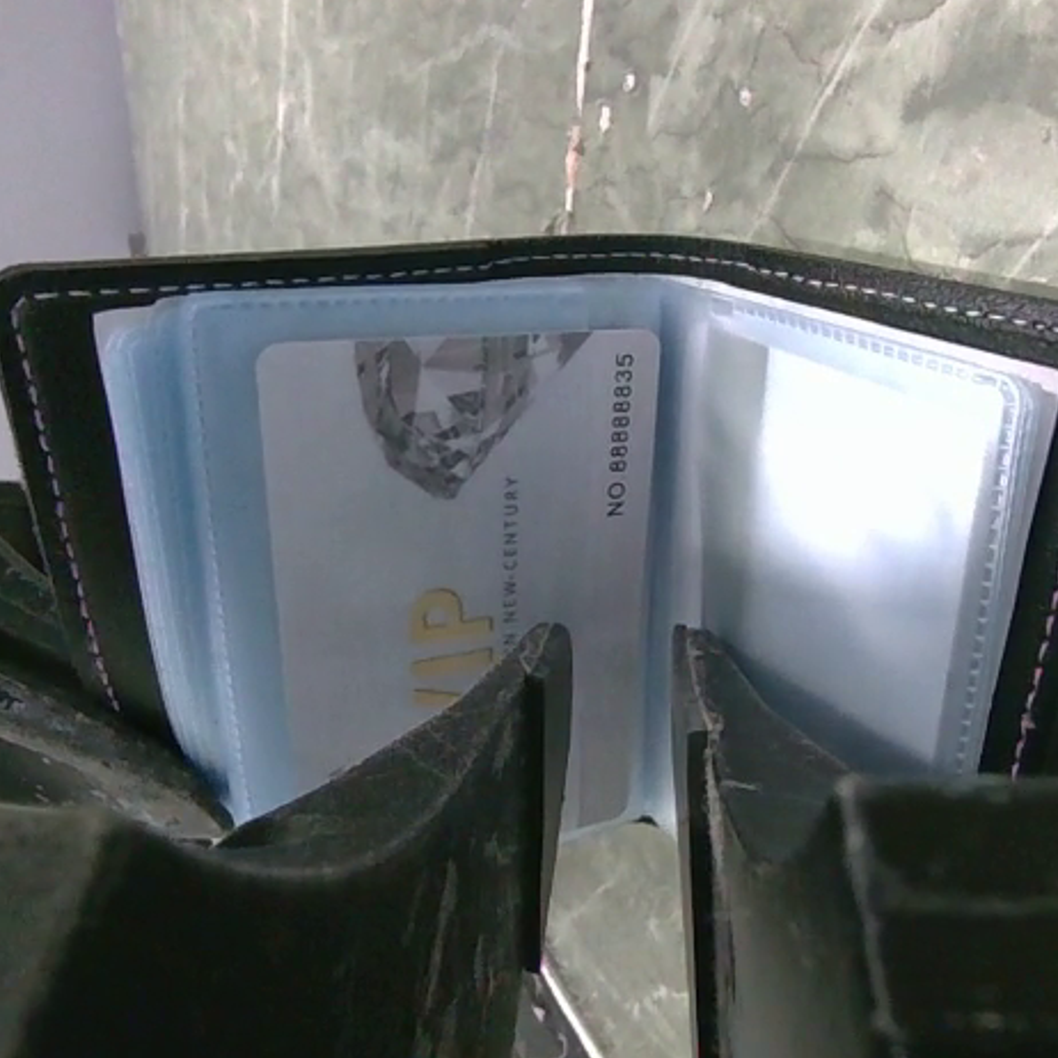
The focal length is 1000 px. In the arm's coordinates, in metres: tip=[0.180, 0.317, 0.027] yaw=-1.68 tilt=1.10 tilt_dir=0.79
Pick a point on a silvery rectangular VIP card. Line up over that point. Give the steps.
Silvery rectangular VIP card: pixel (456, 447)
Going straight down, the gripper lands at: (621, 648)
Error right in the picture ≈ -0.003 m
Error up in the picture ≈ 0.033 m
Picture right, in the arm's axes = (cos(yaw), sin(yaw)) = (cos(-1.68), sin(-1.68)) = (-0.109, -0.994)
Picture up, in the arm's axes = (-sin(yaw), cos(yaw)) = (0.994, -0.109)
Move = error right × picture right + error up × picture up = -0.003 × (-0.109, -0.994) + 0.033 × (0.994, -0.109) = (0.033, -0.001) m
New position = tip + move = (0.180, 0.317) + (0.033, -0.001) = (0.213, 0.316) m
Distance to move = √(0.033² + (-0.001)²) = 0.033 m
Lined up to begin with (within 0.02 m)? 0.033 ≥ 0.02, so no
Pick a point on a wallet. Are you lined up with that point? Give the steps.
Wallet: pixel (388, 454)
Going straight down, the gripper lands at: (621, 648)
Error right in the picture ≈ -0.004 m
Error up in the picture ≈ 0.033 m
Picture right, in the arm's axes = (cos(yaw), sin(yaw)) = (cos(-1.68), sin(-1.68)) = (-0.109, -0.994)
Picture up, in the arm's axes = (-sin(yaw), cos(yaw)) = (0.994, -0.109)
Move = error right × picture right + error up × picture up = -0.004 × (-0.109, -0.994) + 0.033 × (0.994, -0.109) = (0.033, 0.000) m
New position = tip + move = (0.180, 0.317) + (0.033, 0.000) = (0.213, 0.317) m
Distance to move = √(0.033² + 0.000²) = 0.033 m
Lined up (within 0.02 m)? 0.033 ≥ 0.02, so no
